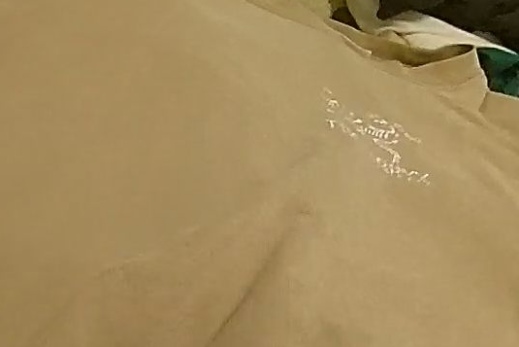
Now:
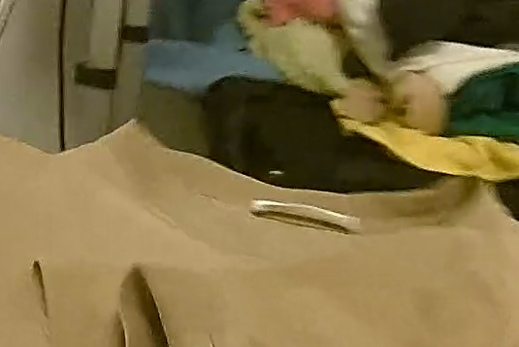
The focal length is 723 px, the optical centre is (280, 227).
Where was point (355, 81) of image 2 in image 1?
[342, 31]
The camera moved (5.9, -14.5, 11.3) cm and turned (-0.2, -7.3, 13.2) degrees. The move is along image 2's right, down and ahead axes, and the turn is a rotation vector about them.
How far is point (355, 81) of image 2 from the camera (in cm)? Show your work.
In image 1: (342, 31)
Lens distortion: too large to triangulate
Depth by eye ≈ 99.5 cm
